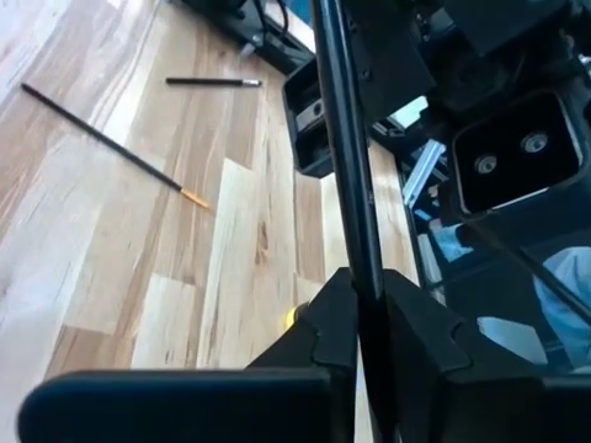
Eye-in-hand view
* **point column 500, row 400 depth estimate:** 4.0 cm
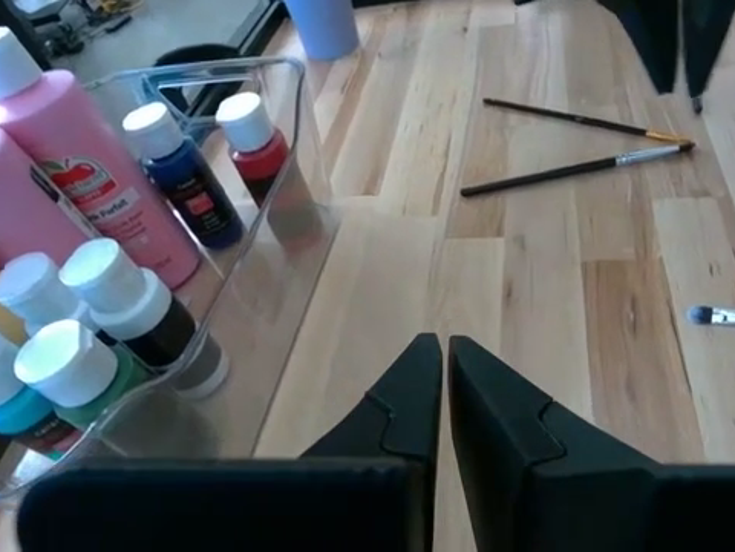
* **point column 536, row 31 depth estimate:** 45.6 cm
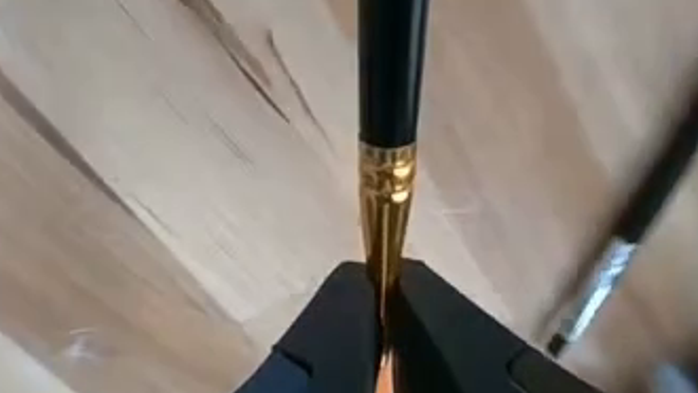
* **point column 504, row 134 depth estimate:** 14.6 cm
